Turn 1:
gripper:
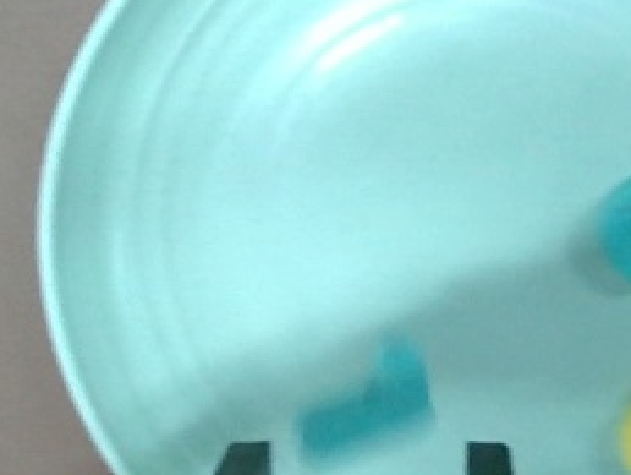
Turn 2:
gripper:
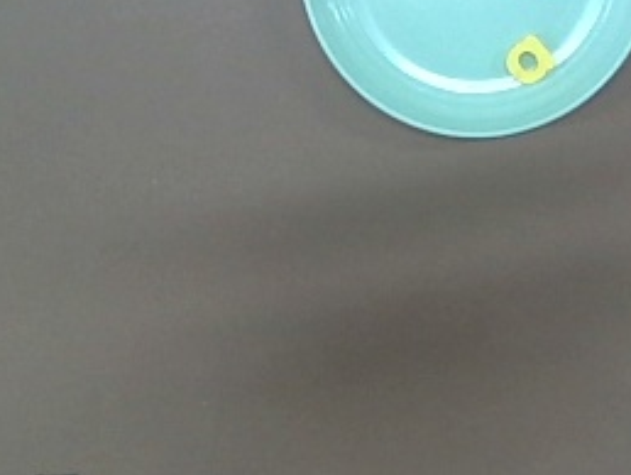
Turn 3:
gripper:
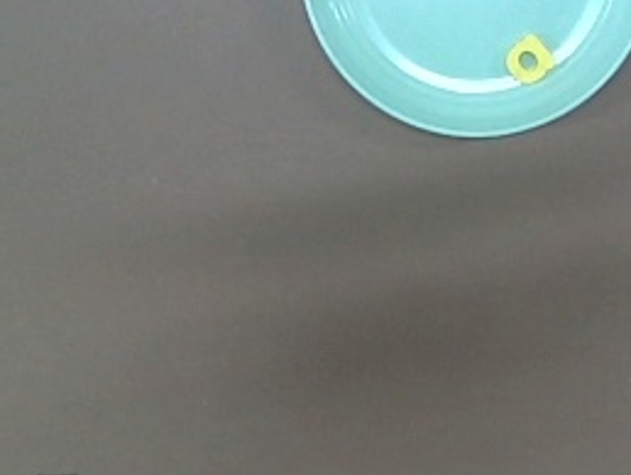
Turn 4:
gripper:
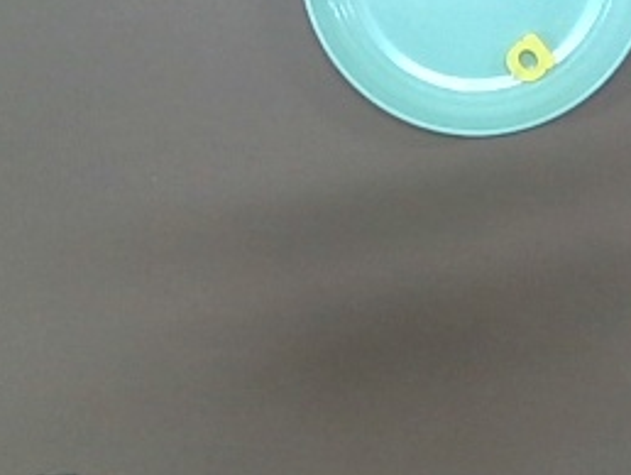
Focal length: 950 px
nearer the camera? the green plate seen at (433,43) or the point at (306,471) green plate seen at (433,43)
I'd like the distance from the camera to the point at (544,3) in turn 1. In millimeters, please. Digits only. 201
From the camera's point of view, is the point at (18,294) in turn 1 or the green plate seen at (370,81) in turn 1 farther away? point at (18,294) in turn 1
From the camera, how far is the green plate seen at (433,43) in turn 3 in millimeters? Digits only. 536
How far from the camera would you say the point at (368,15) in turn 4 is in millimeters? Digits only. 533
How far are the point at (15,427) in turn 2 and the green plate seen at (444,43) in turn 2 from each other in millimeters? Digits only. 361
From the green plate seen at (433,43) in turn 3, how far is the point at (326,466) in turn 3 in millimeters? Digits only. 276
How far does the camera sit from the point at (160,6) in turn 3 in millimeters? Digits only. 554
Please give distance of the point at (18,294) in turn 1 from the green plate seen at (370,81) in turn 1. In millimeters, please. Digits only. 107
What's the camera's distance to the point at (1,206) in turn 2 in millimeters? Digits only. 597
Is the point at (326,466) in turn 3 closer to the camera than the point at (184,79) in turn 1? no
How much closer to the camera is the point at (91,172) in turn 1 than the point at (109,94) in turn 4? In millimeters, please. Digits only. 352
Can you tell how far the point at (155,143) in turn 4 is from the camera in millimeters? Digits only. 576
